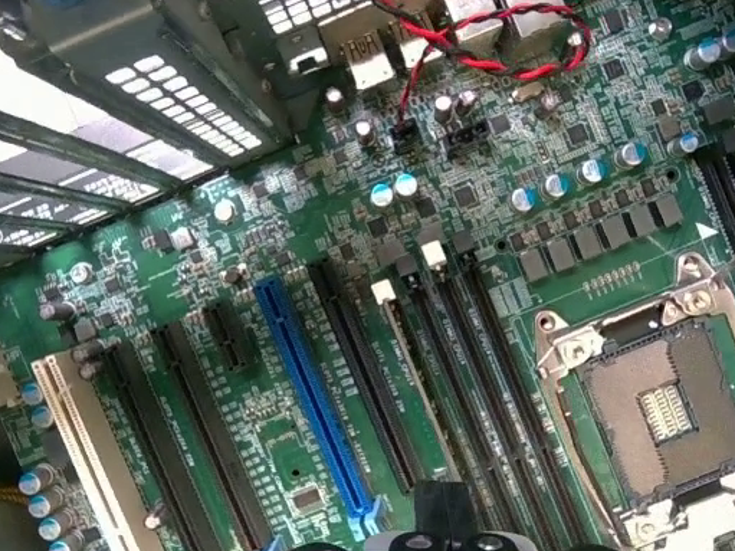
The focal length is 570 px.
How far away from the viewer does the empty CPU socket @ (666, 419) sit?
[A] 201 millimetres
[B] 420 millimetres
=> A
What's the spatial distance between the motherboard @ (515, 183) and the empty CPU socket @ (666, 419)?
[A] 165 millimetres
[B] 103 millimetres
[C] 65 millimetres
[D] 262 millimetres
=> B
How far away does the motherboard @ (515, 183) sit from the point where this was shot?
[A] 205 millimetres
[B] 334 millimetres
=> A
What is the distance between the camera and point (200, 248)?
[A] 214 millimetres
[B] 115 millimetres
=> A
Length of the straight line joining point (696, 278) and point (466, 85)?
[A] 110 millimetres
[B] 199 millimetres
[C] 361 millimetres
=> A
How far does point (118, 358) lie from the point of view of this shot?
[A] 343 millimetres
[B] 204 millimetres
=> B
how far away is point (255, 544) from the camera in this shot
[A] 975 millimetres
[B] 446 millimetres
[C] 204 millimetres
=> C
is point (466, 85) closer than 500 millimetres to the camera
[A] Yes
[B] No
=> A
